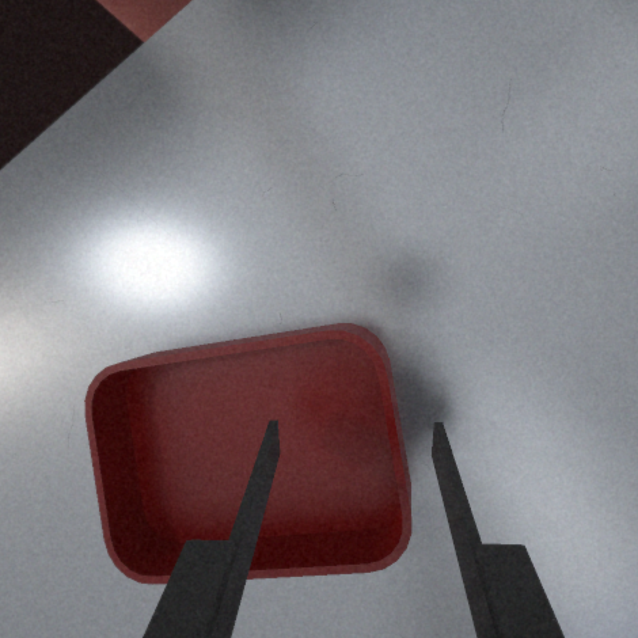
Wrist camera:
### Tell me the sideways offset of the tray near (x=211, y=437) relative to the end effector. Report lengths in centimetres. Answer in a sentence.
I need to move sideways to line up with the tray near (x=211, y=437), and the move is 7.3 centimetres to the left.

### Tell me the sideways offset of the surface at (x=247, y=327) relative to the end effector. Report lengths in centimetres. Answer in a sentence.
I need to move sideways to line up with the surface at (x=247, y=327), and the move is 5.5 centimetres to the left.

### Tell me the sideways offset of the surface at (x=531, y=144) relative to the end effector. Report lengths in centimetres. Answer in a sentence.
I need to move sideways to line up with the surface at (x=531, y=144), and the move is 7.9 centimetres to the right.

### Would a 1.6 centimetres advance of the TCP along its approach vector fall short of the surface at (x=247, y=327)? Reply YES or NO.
YES

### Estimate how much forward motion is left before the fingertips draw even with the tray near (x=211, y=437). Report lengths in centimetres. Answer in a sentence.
The axial distance from the jaws to the tray near (x=211, y=437) is 2.2 centimetres.

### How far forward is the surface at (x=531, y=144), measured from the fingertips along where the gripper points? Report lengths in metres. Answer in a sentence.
The surface at (x=531, y=144) lies ahead of the gripper tips, along the gripper axis, by 0.047 metres.

